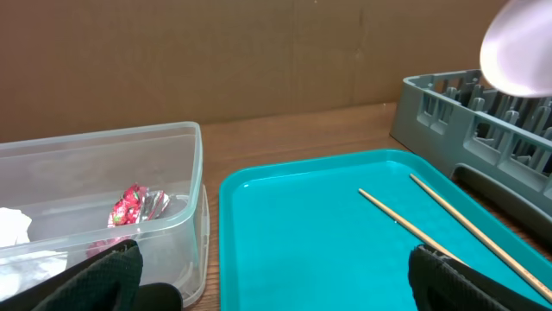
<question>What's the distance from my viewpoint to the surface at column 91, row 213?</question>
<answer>Somewhere near 36.2cm.</answer>
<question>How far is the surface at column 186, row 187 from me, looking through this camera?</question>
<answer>I'd say 38.3cm.</answer>
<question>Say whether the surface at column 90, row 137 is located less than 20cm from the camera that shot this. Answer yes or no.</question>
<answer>No.</answer>
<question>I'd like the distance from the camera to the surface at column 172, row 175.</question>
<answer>37.5cm from the camera.</answer>
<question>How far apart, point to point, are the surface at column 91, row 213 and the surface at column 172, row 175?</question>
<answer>Approximately 11.3cm.</answer>
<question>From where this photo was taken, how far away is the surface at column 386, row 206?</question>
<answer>It's 35.1cm away.</answer>
